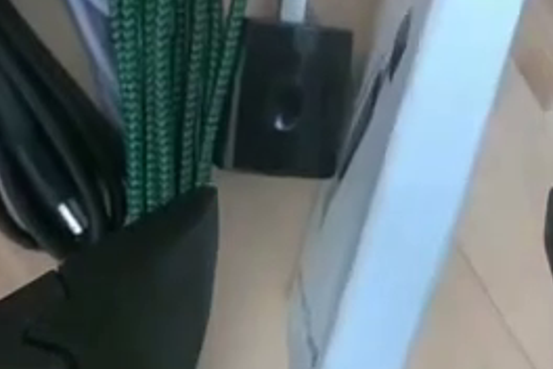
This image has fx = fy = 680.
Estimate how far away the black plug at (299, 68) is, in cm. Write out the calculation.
Real size ≈ 2.7 cm
Edges: (241, 58), (348, 77)
Apparent size = √((348 - 241)² + (77 - 58)²) = 109 px
Distance = focal length × real size / apparent size = 680 × 2.7 / 109 = 16.8 cm
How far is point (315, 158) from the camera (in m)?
0.17
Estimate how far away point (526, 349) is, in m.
0.22
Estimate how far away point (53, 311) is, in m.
0.07
